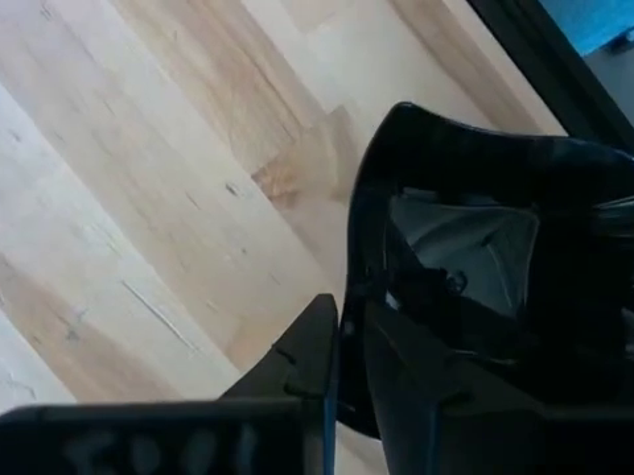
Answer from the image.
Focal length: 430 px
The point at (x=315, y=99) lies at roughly 0.145 metres from the camera.
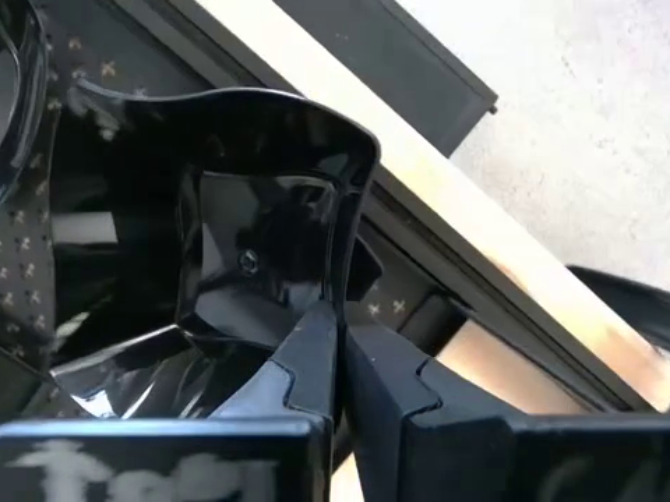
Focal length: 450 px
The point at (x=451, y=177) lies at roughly 0.193 metres from the camera.
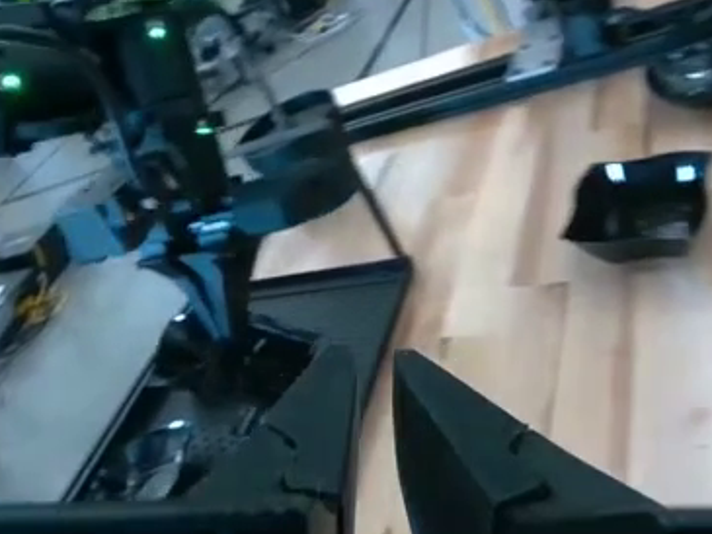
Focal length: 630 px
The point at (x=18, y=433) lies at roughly 2.369 metres from the camera.
